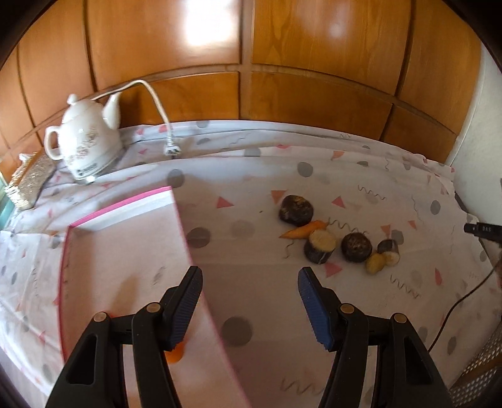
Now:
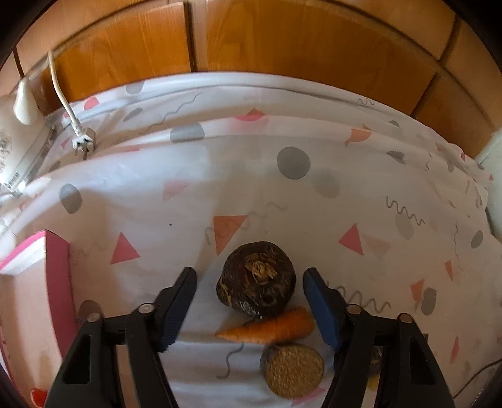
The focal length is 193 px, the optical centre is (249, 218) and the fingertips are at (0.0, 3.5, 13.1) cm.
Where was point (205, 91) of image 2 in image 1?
[251, 132]
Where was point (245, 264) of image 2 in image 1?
[292, 199]
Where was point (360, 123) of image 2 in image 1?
[341, 148]
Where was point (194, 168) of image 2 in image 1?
[257, 169]
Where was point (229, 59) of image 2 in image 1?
[262, 111]
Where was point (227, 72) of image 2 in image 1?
[262, 121]
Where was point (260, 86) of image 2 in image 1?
[282, 130]
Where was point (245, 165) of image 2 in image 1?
[282, 169]
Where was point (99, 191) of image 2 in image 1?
[198, 176]
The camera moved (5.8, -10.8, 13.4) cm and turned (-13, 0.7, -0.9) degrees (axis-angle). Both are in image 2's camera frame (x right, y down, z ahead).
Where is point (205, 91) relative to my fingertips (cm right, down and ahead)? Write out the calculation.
Match in image 1: (251, 132)
Lens distortion: too large to triangulate
Estimated depth ~ 19.8 cm
Right of the camera ~ -5.5 cm
Down from the camera ~ -15.9 cm
Offset = (right, down, depth) - fingertips = (-5.5, -15.9, 19.8) - (0.0, 3.5, 13.1) = (-5.5, -19.4, 6.7) cm
Between the fingers? no
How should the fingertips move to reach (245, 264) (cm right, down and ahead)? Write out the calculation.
Match in image 1: (292, 199)
Lens distortion: small
Without the rotation = (292, 199) rotated by (13, -0.7, 0.9) degrees = (292, 154)
Disparity in y = 154 - 264 = -110 px
Pixels from centre = 154 - 218 = -64 px
Depth = (focal length * move down - pixels from centre * move ahead) / disparity = (193 * (-10.8) - (-64) * 13.4) / (-110) = (-2084.4 - (-857.6)) / (-110) = -1226.8 / (-110) = 11.2 cm
Right of the camera = (x - centre x) * depth / focal length = (245 - 249) * 11.2 / 193 = -0.2 cm
Down from the camera = (y - centre y) * depth / focal length = (264 - 218) * 11.2 / 193 = 2.7 cm
Offset = (right, down, depth) - fingertips = (-0.2, 2.7, 11.2) - (0.0, 3.5, 13.1) = (-0.2, -0.8, -1.9) cm
Between the fingers? maybe
